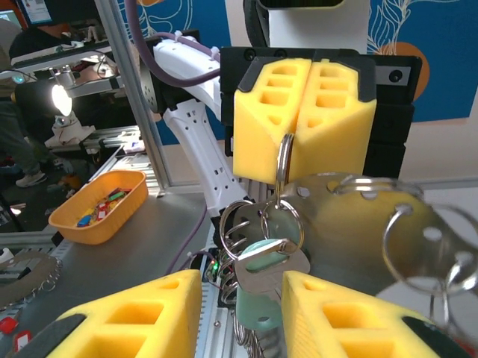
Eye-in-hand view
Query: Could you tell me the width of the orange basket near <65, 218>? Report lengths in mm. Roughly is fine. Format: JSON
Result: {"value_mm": 248}
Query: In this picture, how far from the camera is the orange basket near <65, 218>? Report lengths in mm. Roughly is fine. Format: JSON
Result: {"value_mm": 733}
